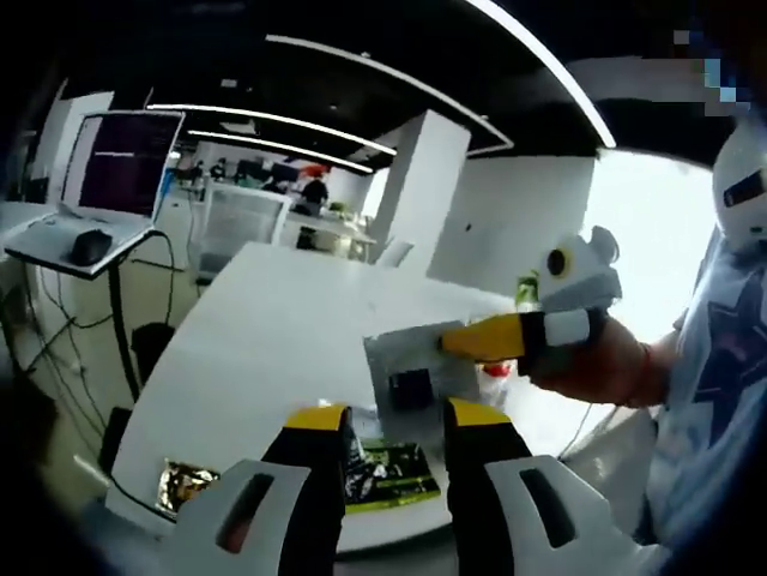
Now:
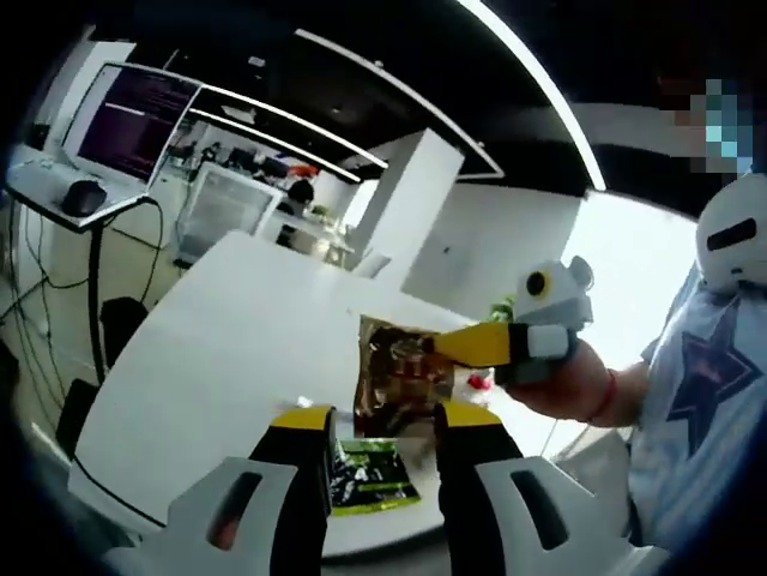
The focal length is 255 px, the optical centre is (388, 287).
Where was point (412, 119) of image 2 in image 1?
[412, 103]
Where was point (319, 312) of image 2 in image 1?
[340, 311]
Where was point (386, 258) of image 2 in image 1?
[409, 244]
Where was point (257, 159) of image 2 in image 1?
[265, 166]
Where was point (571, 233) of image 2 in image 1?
[589, 195]
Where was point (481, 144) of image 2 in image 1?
[485, 117]
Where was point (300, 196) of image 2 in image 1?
[315, 195]
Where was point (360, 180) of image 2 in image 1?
[372, 171]
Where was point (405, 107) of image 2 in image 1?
[402, 92]
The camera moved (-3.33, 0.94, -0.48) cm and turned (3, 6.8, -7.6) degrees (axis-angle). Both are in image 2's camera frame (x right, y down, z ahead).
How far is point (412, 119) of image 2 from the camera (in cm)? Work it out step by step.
Match in image 1: (412, 103)
Lens distortion: too large to triangulate
Depth by eye ≈ 303.1 cm
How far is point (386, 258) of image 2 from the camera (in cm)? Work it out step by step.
Match in image 1: (409, 244)
Lens distortion: small
Without the rotation = (409, 244) rotated by (-3, -6.8, 7.6) degrees = (383, 259)
Disparity in x = 383 - 386 = -3 px, too small to triangulate
Depth by eye ≈ 222.7 cm
